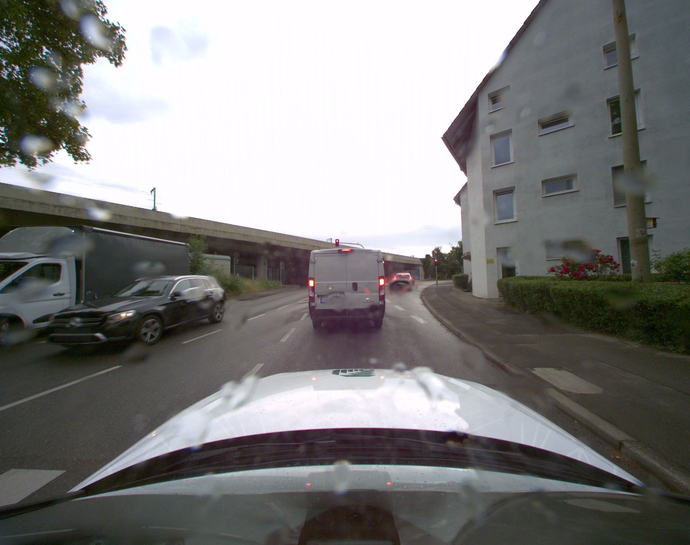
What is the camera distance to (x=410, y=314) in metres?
9.56

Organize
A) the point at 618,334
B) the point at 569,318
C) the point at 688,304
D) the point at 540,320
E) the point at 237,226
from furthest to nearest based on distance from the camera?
the point at 237,226 > the point at 540,320 > the point at 569,318 > the point at 618,334 > the point at 688,304

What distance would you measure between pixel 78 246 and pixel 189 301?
4068mm

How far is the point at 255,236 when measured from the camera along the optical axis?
32.9m

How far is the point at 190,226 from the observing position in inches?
1070

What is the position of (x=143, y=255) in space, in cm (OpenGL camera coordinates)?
(-812, 59, -1017)

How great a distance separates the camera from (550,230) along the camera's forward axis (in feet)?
36.0

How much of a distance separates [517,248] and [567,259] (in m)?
4.46

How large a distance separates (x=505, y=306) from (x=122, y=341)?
1192cm

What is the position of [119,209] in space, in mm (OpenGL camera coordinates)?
(-20408, 5331, -22832)

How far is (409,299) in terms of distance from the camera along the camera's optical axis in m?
15.0

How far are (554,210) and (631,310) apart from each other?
26.0ft

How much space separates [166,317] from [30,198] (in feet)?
77.4

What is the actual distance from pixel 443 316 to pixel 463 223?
2079cm

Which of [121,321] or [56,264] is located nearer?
[121,321]

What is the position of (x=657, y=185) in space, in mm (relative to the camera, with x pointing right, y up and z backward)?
(10965, 3018, -9216)

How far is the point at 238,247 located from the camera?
33.9 metres

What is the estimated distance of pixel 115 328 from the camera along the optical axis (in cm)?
584

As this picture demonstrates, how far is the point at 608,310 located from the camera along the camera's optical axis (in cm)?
517

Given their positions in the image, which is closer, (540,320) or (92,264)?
(540,320)

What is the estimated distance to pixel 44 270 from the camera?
742cm

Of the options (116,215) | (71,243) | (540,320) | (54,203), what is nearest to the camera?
(540,320)

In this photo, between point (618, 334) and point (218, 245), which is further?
point (218, 245)
